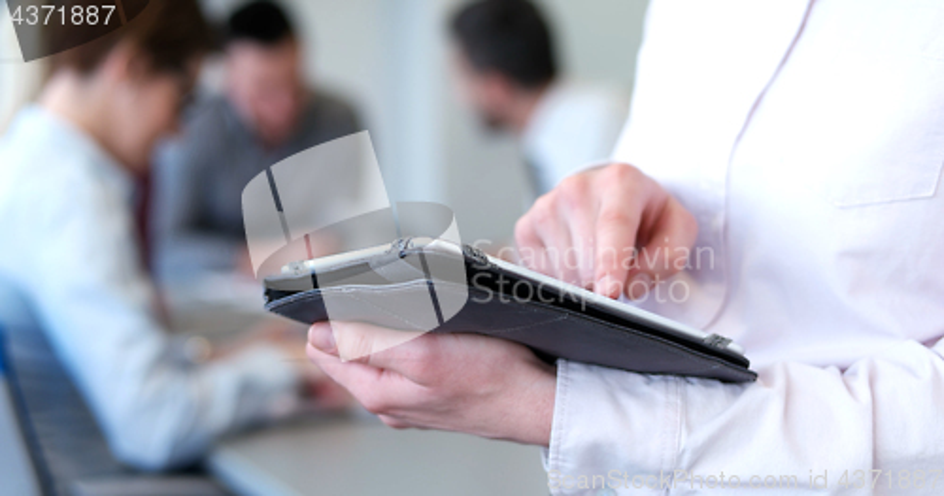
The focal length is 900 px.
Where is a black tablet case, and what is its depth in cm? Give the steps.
Location: (503, 315)
Opposite edges: (269, 278), (748, 364)
Apparent span = sqrt((748 - 269)^2 + (364 - 278)^2) = 487 px
Actual span ≈ 24.4 cm
Distance = focal length * actual span / apparent span = 900 * 24.4 / 487 = 45.1 cm
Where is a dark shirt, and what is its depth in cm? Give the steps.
Location: (223, 180)
Opposite edges: (153, 246), (321, 93)
Apparent span = sqrt((321 - 153)^2 + (246 - 93)^2) = 227 px
Actual span ≈ 40.5 cm
Distance = focal length * actual span / apparent span = 900 * 40.5 / 227 = 160.6 cm
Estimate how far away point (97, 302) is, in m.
0.842
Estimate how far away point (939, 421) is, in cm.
49.9
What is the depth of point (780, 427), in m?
0.495
